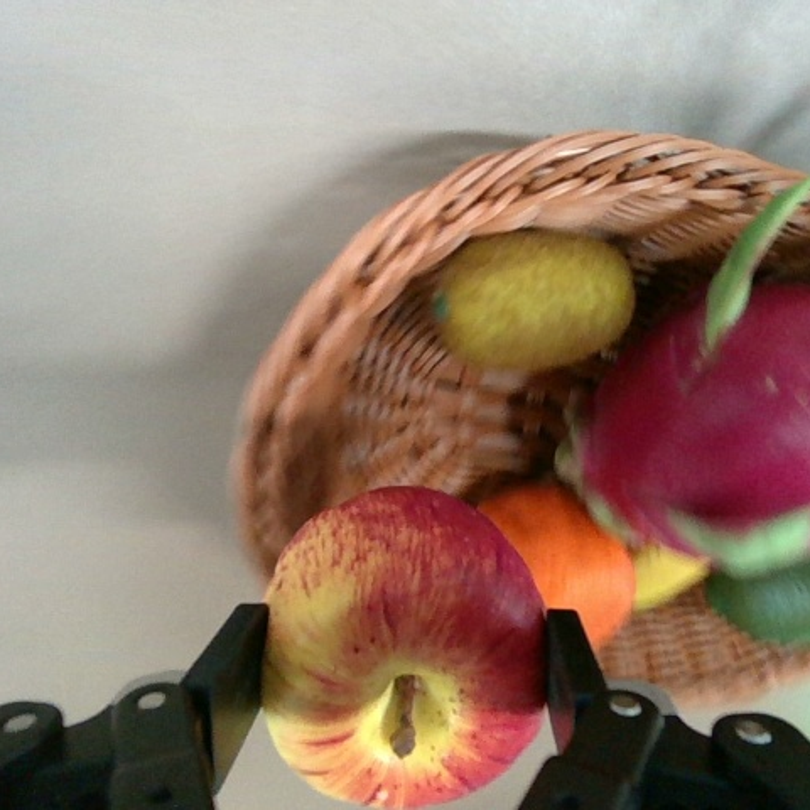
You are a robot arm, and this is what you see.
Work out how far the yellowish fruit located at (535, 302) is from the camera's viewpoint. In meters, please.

approx. 0.200 m

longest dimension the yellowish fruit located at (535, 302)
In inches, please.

approx. 2.6 in

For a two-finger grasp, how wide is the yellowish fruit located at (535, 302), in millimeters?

approx. 47 mm

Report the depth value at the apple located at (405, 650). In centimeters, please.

approx. 13.4 cm

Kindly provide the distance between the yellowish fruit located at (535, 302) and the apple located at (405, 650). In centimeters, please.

approx. 11.2 cm

